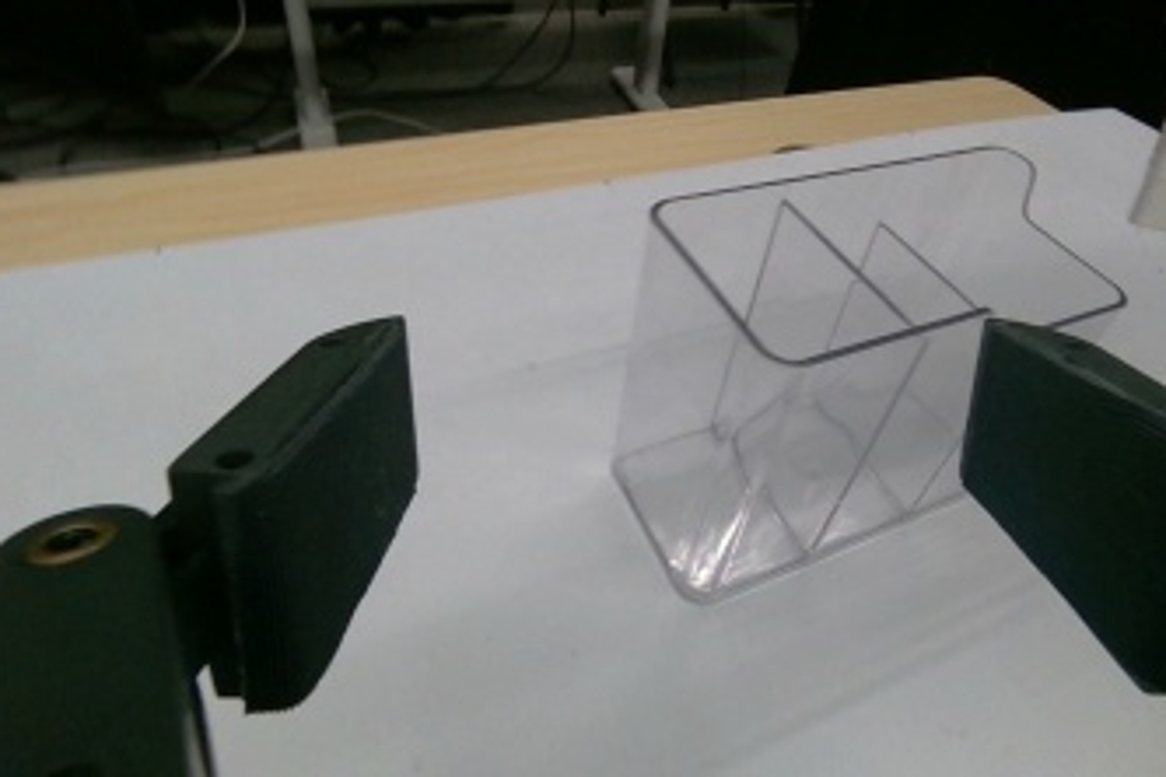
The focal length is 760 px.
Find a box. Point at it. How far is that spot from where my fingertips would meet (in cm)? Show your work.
Where the fingertips would meet: pixel (705, 407), depth ≈ 11.4 cm
Box: pixel (852, 372), depth ≈ 16.4 cm
Forward = object depth − fingertip depth = 16.4 − 11.4 = 5.0 cm
Right of the fingertips ≈ 3.6 cm
Down from the fingertips ≈ -0.4 cm
Distance = √(forward² + right² + down²) = √(5.0² + 3.6² + (-0.4)²) = 6.2 cm
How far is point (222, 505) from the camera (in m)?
0.064
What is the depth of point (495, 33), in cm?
202.6
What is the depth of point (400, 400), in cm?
9.5
